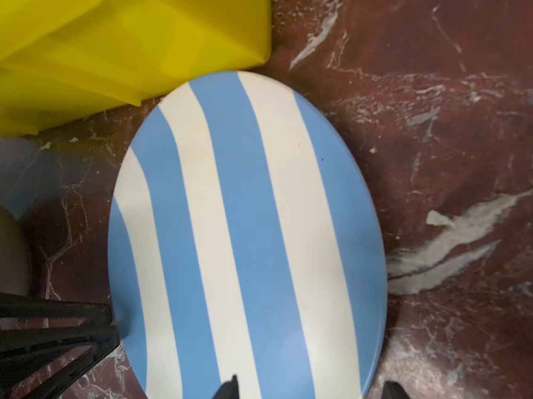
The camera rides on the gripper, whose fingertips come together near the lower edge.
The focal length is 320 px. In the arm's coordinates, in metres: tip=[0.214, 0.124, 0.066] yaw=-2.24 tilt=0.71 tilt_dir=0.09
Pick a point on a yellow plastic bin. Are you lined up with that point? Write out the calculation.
Yellow plastic bin: pixel (98, 23)
Spot straight below the gripper: (361, 344)
Offset right in the picture ≈ -0.075 m
Offset up in the picture ≈ 0.119 m
Picture right, in the arm's axes = (cos(yaw), sin(yaw)) = (cos(-2.24), sin(-2.24)) = (-0.620, -0.784)
Picture up, in the arm's axes = (-sin(yaw), cos(yaw)) = (0.784, -0.620)
Move = offset right * picture right + offset up * picture up = -0.075 * (-0.620, -0.784) + 0.119 * (0.784, -0.620) = (0.140, -0.015) m
Goal = tip + move = (0.214, 0.124) + (0.140, -0.015) = (0.354, 0.109) m
Length of the move = sqrt(0.140^2 + (-0.015)^2) = 0.141 m
Lined up (within 0.02 m)? 0.141 >= 0.02, so no
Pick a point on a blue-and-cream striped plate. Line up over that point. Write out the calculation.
Blue-and-cream striped plate: pixel (248, 284)
Spot straight below the gripper: (361, 344)
Offset right in the picture ≈ -0.067 m
Offset up in the picture ≈ 0.018 m
Picture right, in the arm's axes = (cos(yaw), sin(yaw)) = (cos(-2.24), sin(-2.24)) = (-0.620, -0.784)
Picture up, in the arm's axes = (-sin(yaw), cos(yaw)) = (0.784, -0.620)
Move = offset right * picture right + offset up * picture up = -0.067 * (-0.620, -0.784) + 0.018 * (0.784, -0.620) = (0.056, 0.041) m
Goal = tip + move = (0.214, 0.124) + (0.056, 0.041) = (0.270, 0.165) m
Length of the move = sqrt(0.056^2 + 0.041^2) = 0.069 m
Already lined up (within 0.02 m)? 0.069 >= 0.02, so no
